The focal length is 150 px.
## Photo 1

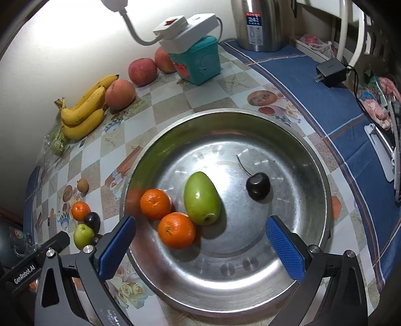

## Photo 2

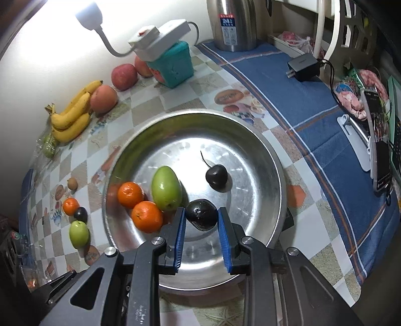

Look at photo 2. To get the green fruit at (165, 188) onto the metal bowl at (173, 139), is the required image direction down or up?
up
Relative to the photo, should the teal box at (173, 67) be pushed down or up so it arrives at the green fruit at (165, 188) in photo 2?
down
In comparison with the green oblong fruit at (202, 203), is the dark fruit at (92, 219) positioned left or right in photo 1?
left
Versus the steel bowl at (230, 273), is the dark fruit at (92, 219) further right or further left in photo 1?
left
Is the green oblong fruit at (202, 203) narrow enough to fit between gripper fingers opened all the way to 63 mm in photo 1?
yes
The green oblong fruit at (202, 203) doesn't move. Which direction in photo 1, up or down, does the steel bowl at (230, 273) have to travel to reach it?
up
